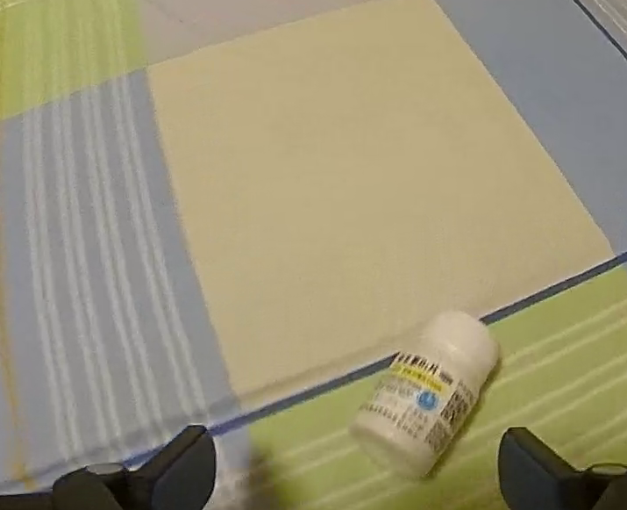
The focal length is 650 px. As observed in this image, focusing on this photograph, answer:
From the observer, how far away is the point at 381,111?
10.56 inches

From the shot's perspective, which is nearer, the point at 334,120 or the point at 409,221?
the point at 409,221

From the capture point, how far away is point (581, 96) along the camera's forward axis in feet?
0.89

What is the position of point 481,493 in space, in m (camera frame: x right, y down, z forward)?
(0.050, 0.072, 0.185)

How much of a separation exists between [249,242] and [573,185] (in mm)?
128

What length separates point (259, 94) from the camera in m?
0.28

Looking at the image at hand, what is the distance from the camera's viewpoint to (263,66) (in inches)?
11.24

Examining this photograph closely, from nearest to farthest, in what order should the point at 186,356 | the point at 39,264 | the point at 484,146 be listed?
1. the point at 186,356
2. the point at 39,264
3. the point at 484,146

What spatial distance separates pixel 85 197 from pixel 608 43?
254 mm

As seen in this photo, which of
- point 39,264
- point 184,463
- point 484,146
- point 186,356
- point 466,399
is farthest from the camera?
point 484,146

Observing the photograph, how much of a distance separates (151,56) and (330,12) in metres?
0.09

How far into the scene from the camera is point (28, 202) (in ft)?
0.82

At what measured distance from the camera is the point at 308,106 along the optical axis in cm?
27.1

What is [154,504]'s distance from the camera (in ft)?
0.35

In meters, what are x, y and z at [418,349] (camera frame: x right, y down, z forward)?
(0.030, 0.027, 0.186)

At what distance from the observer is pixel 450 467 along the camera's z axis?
190mm

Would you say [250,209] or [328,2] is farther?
[328,2]

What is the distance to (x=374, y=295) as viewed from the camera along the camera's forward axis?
0.731ft

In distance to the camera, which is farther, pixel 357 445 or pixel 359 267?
pixel 359 267

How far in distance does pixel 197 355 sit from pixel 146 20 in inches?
7.26

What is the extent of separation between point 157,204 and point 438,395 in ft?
0.43

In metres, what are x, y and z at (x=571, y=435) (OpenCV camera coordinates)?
(0.082, 0.058, 0.192)

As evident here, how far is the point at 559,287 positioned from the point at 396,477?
9.0 centimetres
